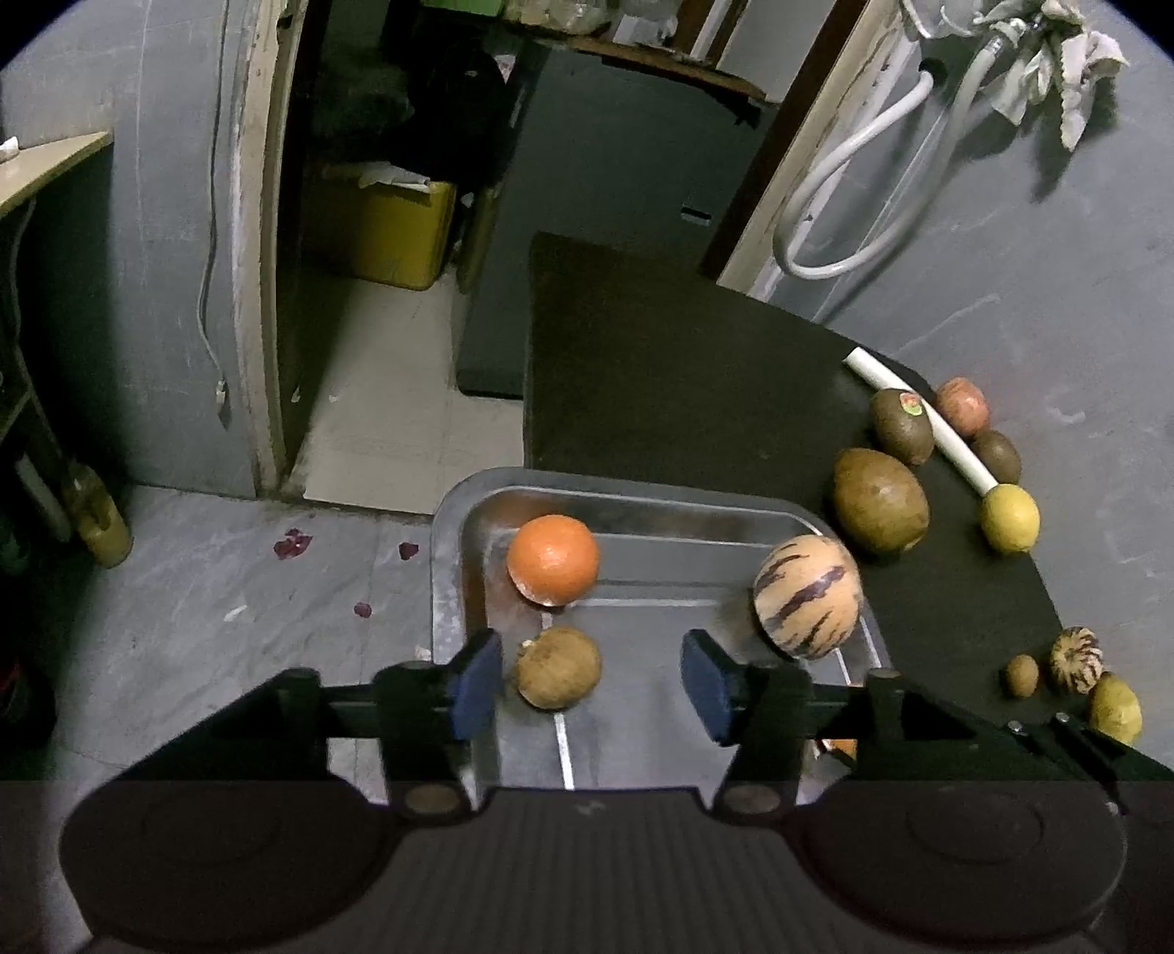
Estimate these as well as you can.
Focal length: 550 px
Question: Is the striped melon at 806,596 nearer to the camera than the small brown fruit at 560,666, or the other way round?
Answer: the small brown fruit

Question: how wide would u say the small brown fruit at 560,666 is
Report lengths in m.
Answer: 0.031 meters

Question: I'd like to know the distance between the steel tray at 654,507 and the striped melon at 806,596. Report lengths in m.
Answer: 0.079 meters

